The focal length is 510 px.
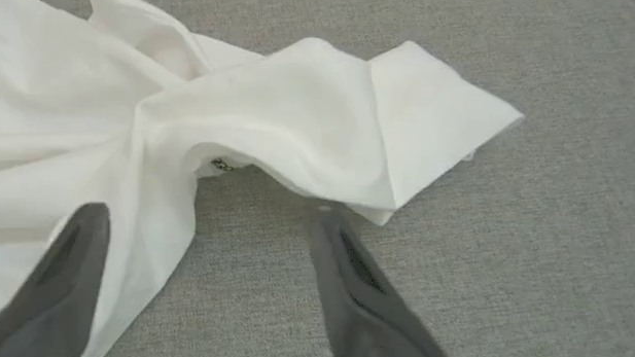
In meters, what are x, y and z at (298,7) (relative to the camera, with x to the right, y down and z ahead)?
(-0.009, -0.089, 0.269)

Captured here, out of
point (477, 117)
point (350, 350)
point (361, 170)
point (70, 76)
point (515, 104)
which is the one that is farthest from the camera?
point (515, 104)

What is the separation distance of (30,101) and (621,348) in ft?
0.796

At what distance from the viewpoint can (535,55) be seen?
0.914 ft

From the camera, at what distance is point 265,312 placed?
7.46 inches

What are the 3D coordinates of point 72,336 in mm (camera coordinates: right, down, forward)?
(-39, 26, 77)

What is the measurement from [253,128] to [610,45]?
21.2 centimetres

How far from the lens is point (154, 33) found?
0.641ft

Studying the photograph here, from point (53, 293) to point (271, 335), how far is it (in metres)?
0.120

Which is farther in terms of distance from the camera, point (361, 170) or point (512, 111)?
point (512, 111)

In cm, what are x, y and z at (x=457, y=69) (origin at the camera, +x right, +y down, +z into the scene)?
(6.5, -5.2, 26.5)

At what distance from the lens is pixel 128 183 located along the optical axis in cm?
16.2

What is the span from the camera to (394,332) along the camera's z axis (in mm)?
82

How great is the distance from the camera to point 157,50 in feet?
0.650

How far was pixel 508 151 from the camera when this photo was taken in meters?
0.245

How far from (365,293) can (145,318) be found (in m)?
0.118

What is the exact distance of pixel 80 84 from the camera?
19.1 cm

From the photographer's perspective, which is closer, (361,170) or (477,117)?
(361,170)

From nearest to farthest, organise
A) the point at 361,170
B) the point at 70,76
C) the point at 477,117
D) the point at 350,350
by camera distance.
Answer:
the point at 350,350, the point at 361,170, the point at 70,76, the point at 477,117

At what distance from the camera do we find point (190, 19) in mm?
254

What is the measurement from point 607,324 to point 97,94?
211 millimetres

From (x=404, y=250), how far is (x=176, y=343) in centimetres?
9.5

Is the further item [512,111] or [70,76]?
[512,111]
